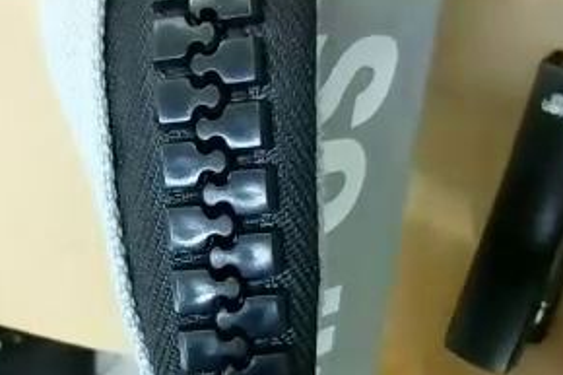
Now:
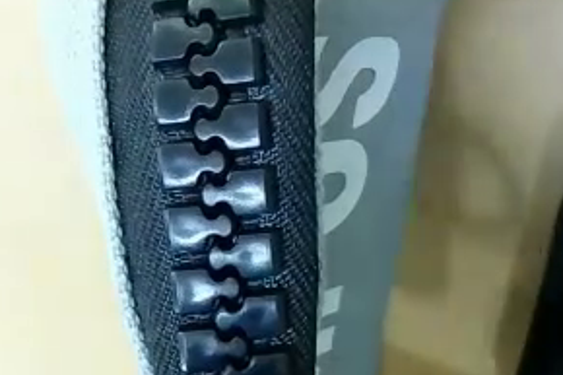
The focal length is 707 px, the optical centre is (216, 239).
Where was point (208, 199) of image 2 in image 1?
moved
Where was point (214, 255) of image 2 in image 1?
moved
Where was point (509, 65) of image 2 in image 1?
out of view
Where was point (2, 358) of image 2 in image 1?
[23, 171]
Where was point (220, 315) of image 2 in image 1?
moved
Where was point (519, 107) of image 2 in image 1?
out of view
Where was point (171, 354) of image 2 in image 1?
on the gripper
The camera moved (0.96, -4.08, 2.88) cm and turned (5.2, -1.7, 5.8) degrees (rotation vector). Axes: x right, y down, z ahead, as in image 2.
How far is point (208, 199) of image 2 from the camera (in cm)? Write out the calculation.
In image 1: it moved, so can't triangulate
Estimated depth ~ 8.0 cm
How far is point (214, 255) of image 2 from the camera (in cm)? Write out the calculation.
In image 1: it moved, so can't triangulate
Estimated depth ~ 8.1 cm
